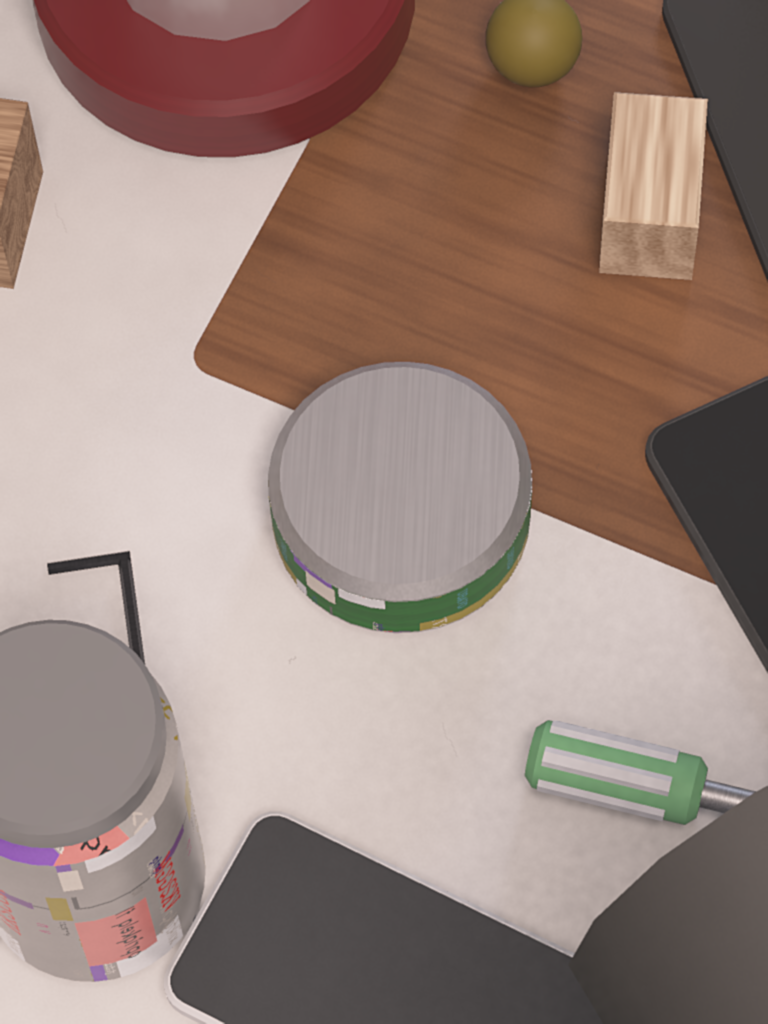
Of the block near 653,186 and the jar near 91,806, which lies nearer to the camera?
A: the block
B: the jar
Answer: B
Depth to the screwdriver near 624,774, please.
A: 60.7 centimeters
B: 184.0 centimeters
C: 34.8 centimeters
D: 105.7 centimeters
Answer: D
How far into the scene is the can near 400,497, counting from the camera?
A: 61.5 centimeters
B: 108.5 centimeters
Answer: B
Find the depth of the surface at 746,234.
A: 62.0 centimeters
B: 116.2 centimeters
Answer: B
Depth to the surface at 617,215, please.
A: 450.4 centimeters
B: 283.4 centimeters
C: 112.2 centimeters
D: 178.4 centimeters
Answer: C
How far off is the surface at 467,361 from whoever took this picture?
A: 26.2 centimeters
B: 54.7 centimeters
C: 114.4 centimeters
D: 12.5 centimeters
Answer: C
